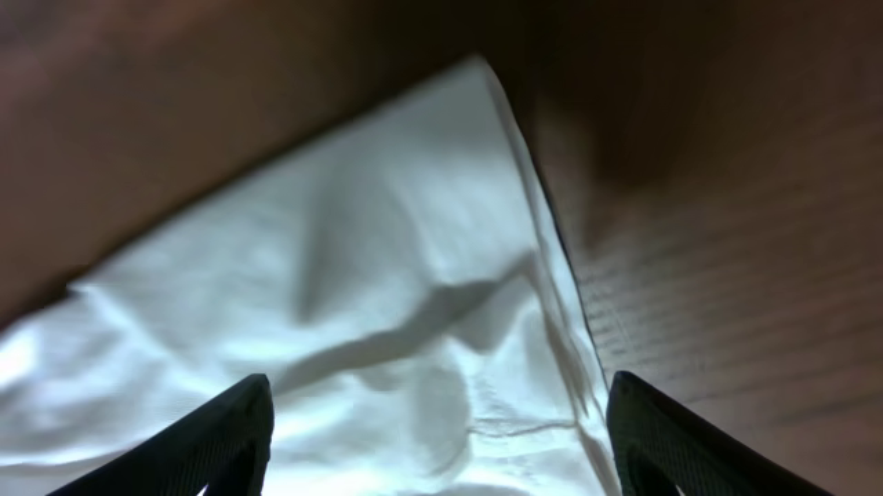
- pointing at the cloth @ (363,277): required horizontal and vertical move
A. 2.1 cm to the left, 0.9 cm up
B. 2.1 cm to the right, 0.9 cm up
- A
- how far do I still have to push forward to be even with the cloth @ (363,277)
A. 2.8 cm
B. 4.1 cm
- B
